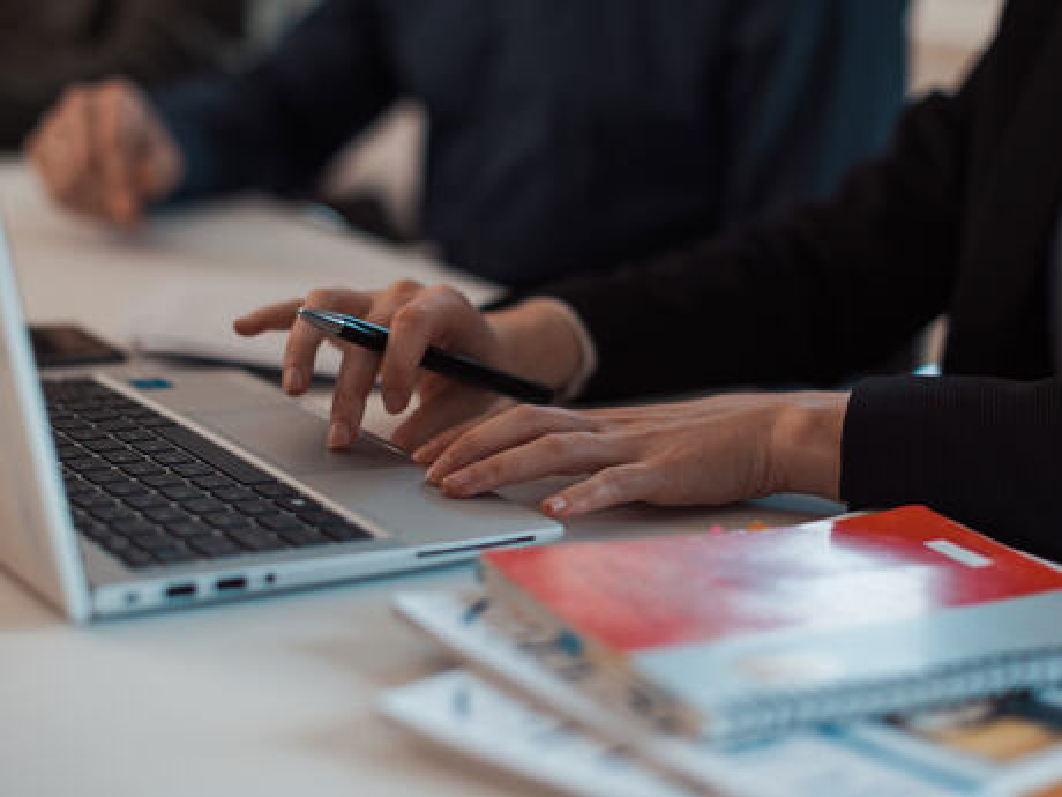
Identify whichever of the laptop keyboard at 171,486 and point 816,271 lies farther from the camera. -> Point 816,271
Is point 986,664 out past 1.6 metres from the camera? (yes/no) -> No
I need to know which is nearer the camera, the black pen at 430,356 or point 208,527. -> Point 208,527
which one closer to camera, point 973,594 or the black keyboard key at 215,456? -> Point 973,594
Next, the distance between the black pen at 430,356 and the laptop keyboard at 171,486. Measure in m. -> Around 0.169 metres
Length of the straight line joining the black keyboard key at 215,456 and point 973,594? Measure in m. -> Around 0.350 metres
